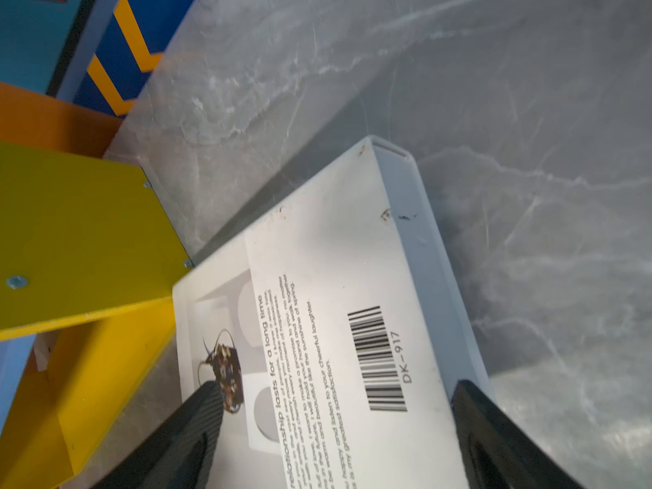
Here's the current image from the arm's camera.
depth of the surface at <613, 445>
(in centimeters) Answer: Somewhere near 14.3 cm.
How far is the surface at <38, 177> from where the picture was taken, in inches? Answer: It's roughly 11.1 in from the lens.
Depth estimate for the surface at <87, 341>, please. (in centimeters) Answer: I'd say 46.6 cm.
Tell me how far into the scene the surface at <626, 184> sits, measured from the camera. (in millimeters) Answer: About 135 mm.
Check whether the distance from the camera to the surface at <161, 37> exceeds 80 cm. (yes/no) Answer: No.
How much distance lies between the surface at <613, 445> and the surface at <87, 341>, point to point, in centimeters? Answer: I get 63.0 cm.
